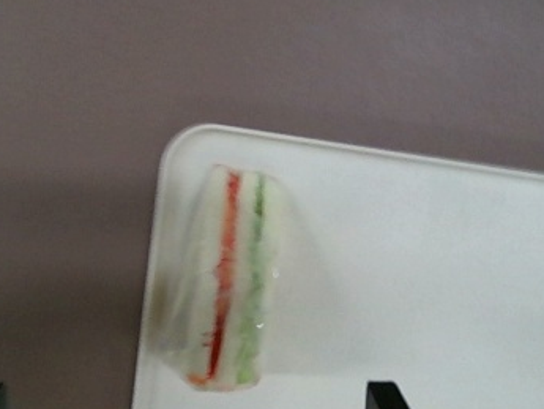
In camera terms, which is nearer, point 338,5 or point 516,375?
point 338,5

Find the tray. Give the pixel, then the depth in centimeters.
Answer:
[491,318], 43.1 centimeters

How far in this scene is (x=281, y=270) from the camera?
43.2cm

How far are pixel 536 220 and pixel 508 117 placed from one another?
73 mm

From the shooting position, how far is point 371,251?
1.402 ft

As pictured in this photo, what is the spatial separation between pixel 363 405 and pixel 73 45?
0.326 metres

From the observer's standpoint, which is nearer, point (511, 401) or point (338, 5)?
point (338, 5)

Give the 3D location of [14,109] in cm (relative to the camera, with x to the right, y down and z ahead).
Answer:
(-18.1, -6.7, 42.4)

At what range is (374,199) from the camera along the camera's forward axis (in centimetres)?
42.2

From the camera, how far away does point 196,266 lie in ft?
1.419

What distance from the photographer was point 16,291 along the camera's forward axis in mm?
444

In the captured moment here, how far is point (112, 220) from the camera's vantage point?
0.434m

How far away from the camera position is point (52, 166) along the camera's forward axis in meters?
0.429

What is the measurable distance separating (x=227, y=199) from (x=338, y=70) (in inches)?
4.56

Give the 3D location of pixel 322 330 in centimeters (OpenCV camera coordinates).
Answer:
(3.6, 8.9, 43.7)

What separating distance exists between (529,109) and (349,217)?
0.139m

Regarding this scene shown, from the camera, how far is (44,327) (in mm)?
448
